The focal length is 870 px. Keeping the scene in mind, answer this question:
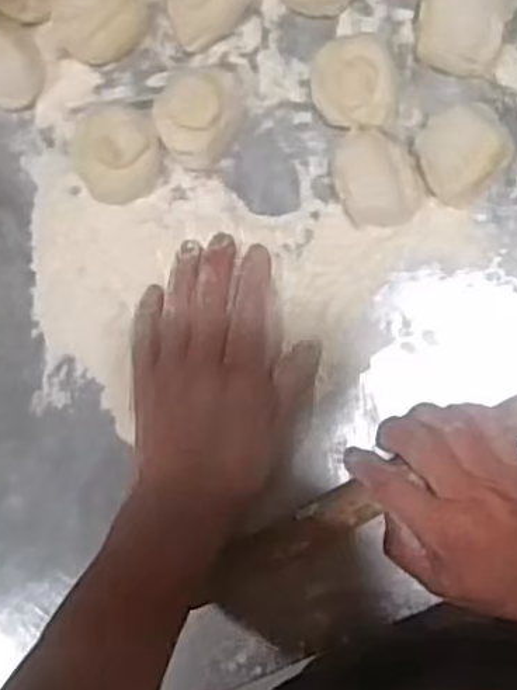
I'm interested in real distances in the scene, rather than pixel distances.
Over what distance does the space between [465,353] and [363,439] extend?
84 millimetres

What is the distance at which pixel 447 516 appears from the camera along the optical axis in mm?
473

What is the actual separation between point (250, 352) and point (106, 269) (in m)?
0.107

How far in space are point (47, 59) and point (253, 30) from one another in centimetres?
12.7

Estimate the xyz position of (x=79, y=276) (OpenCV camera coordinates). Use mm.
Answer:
(-108, -40, 557)

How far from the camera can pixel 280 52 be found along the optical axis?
0.555m

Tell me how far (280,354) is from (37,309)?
156 millimetres

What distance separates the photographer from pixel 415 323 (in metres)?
0.537

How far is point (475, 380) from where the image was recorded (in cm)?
53.2

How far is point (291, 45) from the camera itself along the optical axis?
554mm

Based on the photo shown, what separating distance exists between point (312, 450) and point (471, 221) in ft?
0.559

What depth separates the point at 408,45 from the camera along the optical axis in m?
0.547

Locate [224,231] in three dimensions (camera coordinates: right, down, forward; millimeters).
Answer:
(-19, -68, 547)

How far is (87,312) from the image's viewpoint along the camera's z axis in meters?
0.558

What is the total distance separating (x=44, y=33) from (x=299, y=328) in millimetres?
236

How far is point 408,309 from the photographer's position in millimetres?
537

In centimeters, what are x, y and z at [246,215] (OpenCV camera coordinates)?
(-0.5, -7.7, 54.8)

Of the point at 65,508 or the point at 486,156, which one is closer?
the point at 486,156

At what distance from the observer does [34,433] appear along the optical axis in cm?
56.2
